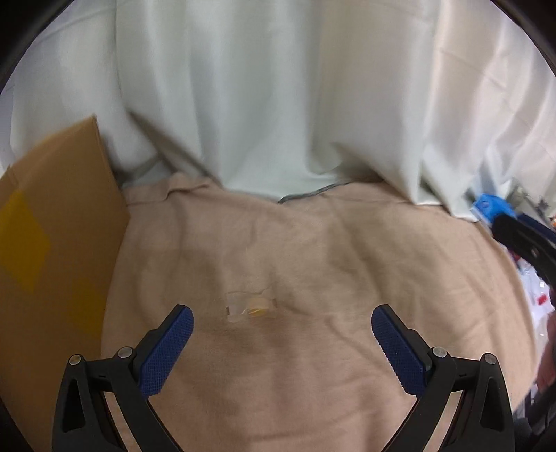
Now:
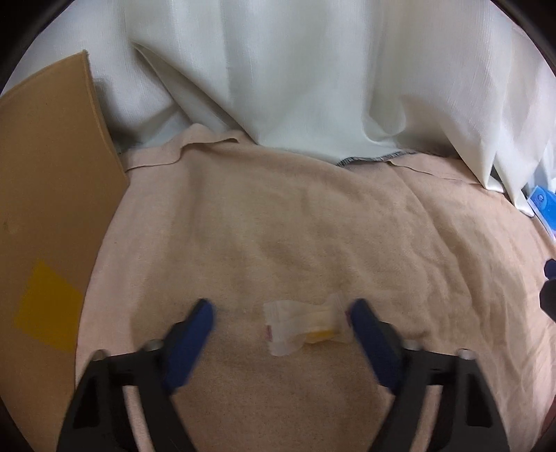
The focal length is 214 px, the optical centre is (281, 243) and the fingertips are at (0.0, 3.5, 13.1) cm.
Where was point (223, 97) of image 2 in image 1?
[197, 155]
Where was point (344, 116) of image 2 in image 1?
[289, 159]
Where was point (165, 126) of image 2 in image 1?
[153, 168]
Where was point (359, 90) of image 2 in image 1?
[300, 137]
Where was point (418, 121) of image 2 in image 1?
[350, 157]
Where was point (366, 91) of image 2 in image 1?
[306, 137]
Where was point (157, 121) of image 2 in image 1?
[147, 165]
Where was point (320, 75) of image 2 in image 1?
[268, 130]
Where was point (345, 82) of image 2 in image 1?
[289, 133]
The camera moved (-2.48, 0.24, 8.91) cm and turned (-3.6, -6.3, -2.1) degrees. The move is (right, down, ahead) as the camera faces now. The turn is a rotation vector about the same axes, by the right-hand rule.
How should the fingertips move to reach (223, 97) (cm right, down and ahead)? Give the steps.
Match in image 1: (197, 155)
Lens distortion: too large to triangulate
Depth by eye ≈ 16.5 cm
Right of the camera ≈ -5.6 cm
Down from the camera ≈ -13.9 cm
Offset = (right, down, depth) - fingertips = (-5.6, -13.9, 16.5) - (0.0, 3.5, 13.1) = (-5.6, -17.4, 3.4) cm
Would closing now pinch that exact spot? no
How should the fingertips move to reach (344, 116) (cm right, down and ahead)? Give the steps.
Match in image 1: (289, 159)
Lens distortion: too large to triangulate
Depth by eye ≈ 21.5 cm
Right of the camera ≈ 7.5 cm
Down from the camera ≈ -15.1 cm
Offset = (right, down, depth) - fingertips = (7.5, -15.1, 21.5) - (0.0, 3.5, 13.1) = (7.5, -18.6, 8.4) cm
Would closing now pinch that exact spot? no
